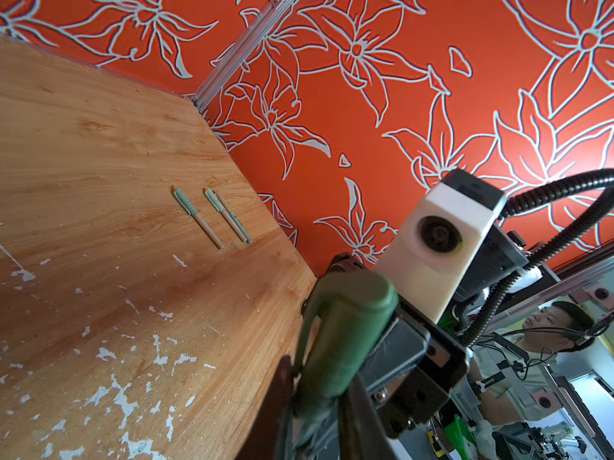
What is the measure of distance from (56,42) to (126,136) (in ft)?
0.648

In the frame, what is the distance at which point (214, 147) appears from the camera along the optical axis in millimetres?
728

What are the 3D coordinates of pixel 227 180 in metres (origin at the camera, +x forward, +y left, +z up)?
(0.685, 0.210, 0.124)

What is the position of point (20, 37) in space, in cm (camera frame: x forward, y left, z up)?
(42.9, 47.8, 30.0)

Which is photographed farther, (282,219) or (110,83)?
(282,219)

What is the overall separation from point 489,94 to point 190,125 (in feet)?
2.553

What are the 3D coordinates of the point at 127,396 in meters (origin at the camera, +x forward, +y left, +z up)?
(0.280, 0.188, -0.163)

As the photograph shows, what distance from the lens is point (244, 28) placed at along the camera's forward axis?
2.378 ft

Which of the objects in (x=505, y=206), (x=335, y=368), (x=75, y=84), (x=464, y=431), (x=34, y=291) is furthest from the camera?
(x=464, y=431)

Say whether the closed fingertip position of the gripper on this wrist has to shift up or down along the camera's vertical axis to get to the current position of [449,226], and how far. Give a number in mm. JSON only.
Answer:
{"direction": "up", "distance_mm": 49}

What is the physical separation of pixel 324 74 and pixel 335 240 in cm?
46.3

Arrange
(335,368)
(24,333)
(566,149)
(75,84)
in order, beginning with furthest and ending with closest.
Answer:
(566,149) > (75,84) > (24,333) > (335,368)

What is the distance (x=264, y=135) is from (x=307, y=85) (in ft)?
0.627

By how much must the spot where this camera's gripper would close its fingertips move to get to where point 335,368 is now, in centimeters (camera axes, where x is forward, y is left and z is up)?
(-2.6, -0.7, 1.4)

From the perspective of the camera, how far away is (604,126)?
1.918ft

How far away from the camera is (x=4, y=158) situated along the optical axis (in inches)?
12.17

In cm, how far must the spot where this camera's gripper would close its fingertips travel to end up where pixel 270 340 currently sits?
42.2

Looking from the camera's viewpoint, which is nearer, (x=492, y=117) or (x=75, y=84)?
(x=75, y=84)

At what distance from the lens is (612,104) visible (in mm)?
572

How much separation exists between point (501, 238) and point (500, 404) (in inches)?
56.06

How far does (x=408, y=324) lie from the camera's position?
0.150 m

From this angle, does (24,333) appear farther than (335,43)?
No

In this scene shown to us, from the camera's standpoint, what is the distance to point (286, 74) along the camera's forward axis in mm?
760

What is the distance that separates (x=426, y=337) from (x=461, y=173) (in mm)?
88

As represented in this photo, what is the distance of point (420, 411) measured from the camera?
15.7 centimetres

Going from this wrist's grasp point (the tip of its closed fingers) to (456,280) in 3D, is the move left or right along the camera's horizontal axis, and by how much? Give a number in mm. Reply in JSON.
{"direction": "right", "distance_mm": 81}

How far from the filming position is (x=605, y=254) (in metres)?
0.623
